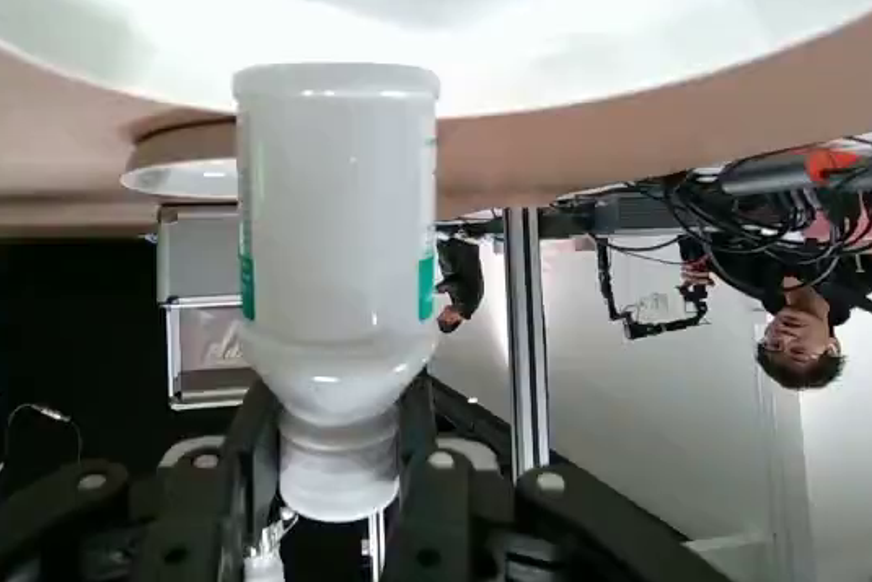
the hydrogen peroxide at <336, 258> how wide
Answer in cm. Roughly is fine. 4 centimeters
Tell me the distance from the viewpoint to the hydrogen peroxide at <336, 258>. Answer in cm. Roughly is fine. 12 centimeters
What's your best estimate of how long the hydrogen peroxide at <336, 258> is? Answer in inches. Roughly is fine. 4 inches
